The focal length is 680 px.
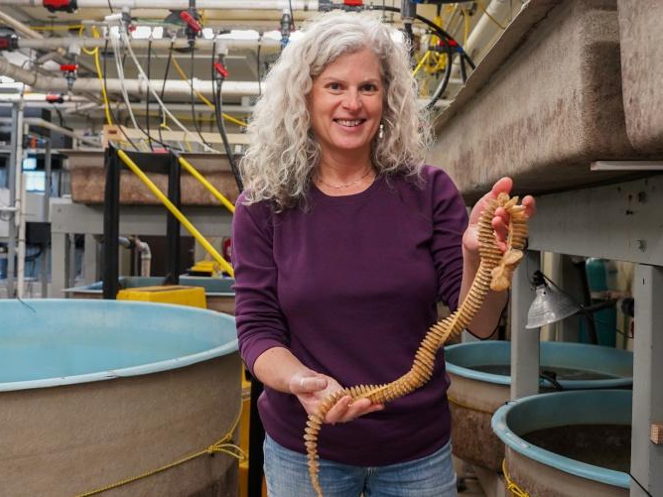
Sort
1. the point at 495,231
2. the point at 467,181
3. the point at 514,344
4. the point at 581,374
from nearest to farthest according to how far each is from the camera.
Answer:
the point at 495,231
the point at 467,181
the point at 514,344
the point at 581,374

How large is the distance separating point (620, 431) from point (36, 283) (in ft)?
25.9

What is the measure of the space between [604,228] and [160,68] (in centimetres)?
630

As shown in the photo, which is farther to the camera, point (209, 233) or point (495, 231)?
point (209, 233)

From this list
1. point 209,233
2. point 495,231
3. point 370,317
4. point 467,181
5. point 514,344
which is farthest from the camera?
point 209,233

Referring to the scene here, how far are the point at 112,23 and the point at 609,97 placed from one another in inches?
119

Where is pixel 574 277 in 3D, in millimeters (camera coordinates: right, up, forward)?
(1053, -125, 2952)

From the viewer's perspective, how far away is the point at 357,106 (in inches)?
36.3

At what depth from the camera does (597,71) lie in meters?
0.81

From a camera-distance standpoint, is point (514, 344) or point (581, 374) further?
point (581, 374)

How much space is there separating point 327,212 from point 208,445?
817 mm

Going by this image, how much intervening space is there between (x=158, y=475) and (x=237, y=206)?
0.72 metres

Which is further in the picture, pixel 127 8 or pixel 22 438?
pixel 127 8

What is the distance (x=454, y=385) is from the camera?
2.19 m

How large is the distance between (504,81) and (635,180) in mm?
275

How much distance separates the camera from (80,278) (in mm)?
8925

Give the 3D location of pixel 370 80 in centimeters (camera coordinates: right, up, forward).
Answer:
(5, 23, 94)

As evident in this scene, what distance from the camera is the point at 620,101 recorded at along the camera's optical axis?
818 mm

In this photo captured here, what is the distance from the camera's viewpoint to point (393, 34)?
3.43ft

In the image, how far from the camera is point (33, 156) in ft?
26.1

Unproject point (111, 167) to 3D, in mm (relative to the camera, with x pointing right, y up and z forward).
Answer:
(-855, 316, 2620)

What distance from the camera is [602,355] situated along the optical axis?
2.48m

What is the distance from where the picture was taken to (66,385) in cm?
125
